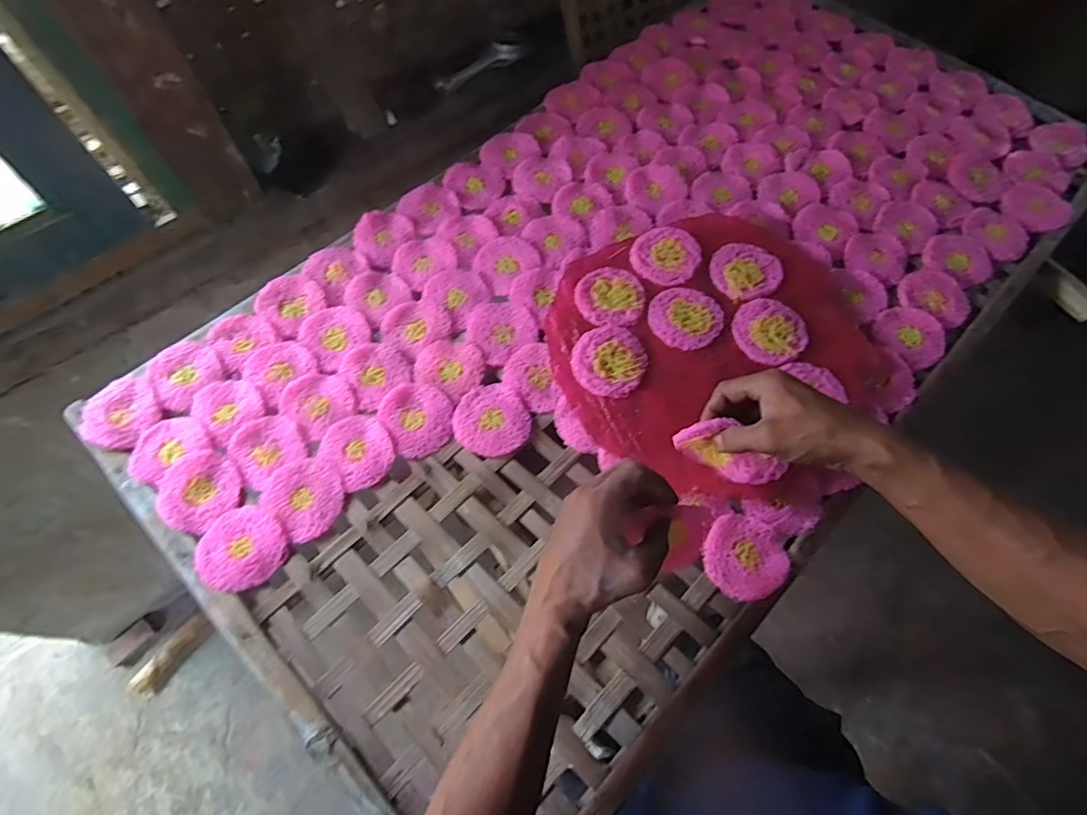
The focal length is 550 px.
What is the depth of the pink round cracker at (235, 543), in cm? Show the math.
Opposite edges: (194, 551), (289, 551)
Real size ≈ 8.9 cm
Size in the image = 289 - 194 = 95 px
Distance = focal length · real size / size in the image = 550 · 8.9 / 95 = 51.5 cm
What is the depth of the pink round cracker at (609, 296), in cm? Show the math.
Opposite edges: (573, 297), (646, 297)
Real size ≈ 8.4 cm
Size in the image = 646 - 573 = 73 px
Distance = focal length · real size / size in the image = 550 · 8.4 / 73 = 63.3 cm
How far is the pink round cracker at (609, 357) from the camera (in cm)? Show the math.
Opposite edges: (570, 360), (648, 360)
Real size ≈ 8.5 cm
Size in the image = 648 - 570 = 78 px
Distance = focal length · real size / size in the image = 550 · 8.5 / 78 = 59.9 cm
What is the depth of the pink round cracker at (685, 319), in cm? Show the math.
Opposite edges: (647, 319), (724, 319)
Real size ≈ 8.7 cm
Size in the image = 724 - 647 = 77 px
Distance = focal length · real size / size in the image = 550 · 8.7 / 77 = 62.1 cm
